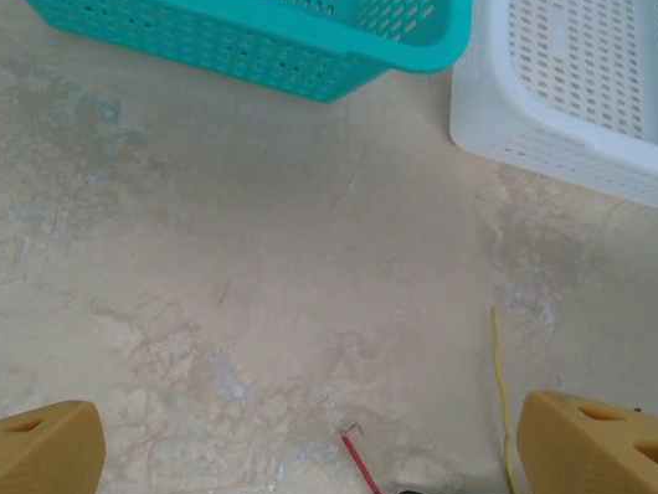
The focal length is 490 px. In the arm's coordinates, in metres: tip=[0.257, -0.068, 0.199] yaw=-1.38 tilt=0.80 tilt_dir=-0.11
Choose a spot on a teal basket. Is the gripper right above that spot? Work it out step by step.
Teal basket: at (304, 20)
Spot straight below the gripper: (204, 400)
Error right in the picture ≈ 0.021 m
Error up in the picture ≈ 0.163 m
Picture right, in the arm's axes = (cos(yaw), sin(yaw)) = (cos(-1.38), sin(-1.38)) = (0.190, -0.982)
Picture up, in the arm's axes = (-sin(yaw), cos(yaw)) = (0.982, 0.190)
Move = error right × picture right + error up × picture up = 0.021 × (0.190, -0.982) + 0.163 × (0.982, 0.190) = (0.164, 0.010) m
New position = tip + move = (0.257, -0.068) + (0.164, 0.010) = (0.421, -0.058) m
Distance to move = √(0.164² + 0.010²) = 0.164 m
Lined up (within 0.02 m)? 0.164 ≥ 0.02, so no
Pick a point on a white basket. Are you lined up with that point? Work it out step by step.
White basket: at (577, 76)
Spot straight below the gripper: (204, 400)
Error right in the picture ≈ 0.285 m
Error up in the picture ≈ 0.254 m
Picture right, in the arm's axes = (cos(yaw), sin(yaw)) = (cos(-1.38), sin(-1.38)) = (0.190, -0.982)
Picture up, in the arm's axes = (-sin(yaw), cos(yaw)) = (0.982, 0.190)
Move = error right × picture right + error up × picture up = 0.285 × (0.190, -0.982) + 0.254 × (0.982, 0.190) = (0.304, -0.232) m
New position = tip + move = (0.257, -0.068) + (0.304, -0.232) = (0.561, -0.300) m
Distance to move = √(0.304² + (-0.232)²) = 0.382 m
Lined up (within 0.02 m)? 0.382 ≥ 0.02, so no
